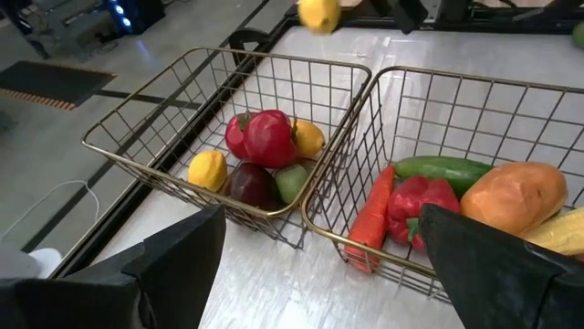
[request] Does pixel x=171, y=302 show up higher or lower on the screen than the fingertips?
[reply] Lower
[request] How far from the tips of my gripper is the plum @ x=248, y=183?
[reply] 24.3 cm
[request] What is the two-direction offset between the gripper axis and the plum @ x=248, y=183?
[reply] Left 6.4 cm, down 7.9 cm
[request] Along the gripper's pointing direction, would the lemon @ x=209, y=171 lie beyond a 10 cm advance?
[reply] Yes
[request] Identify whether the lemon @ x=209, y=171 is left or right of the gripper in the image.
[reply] Left
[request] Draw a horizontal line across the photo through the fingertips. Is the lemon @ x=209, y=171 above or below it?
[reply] Above
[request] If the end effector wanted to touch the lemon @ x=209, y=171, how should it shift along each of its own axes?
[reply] Left 12.2 cm, down 8.0 cm, forward 26.1 cm
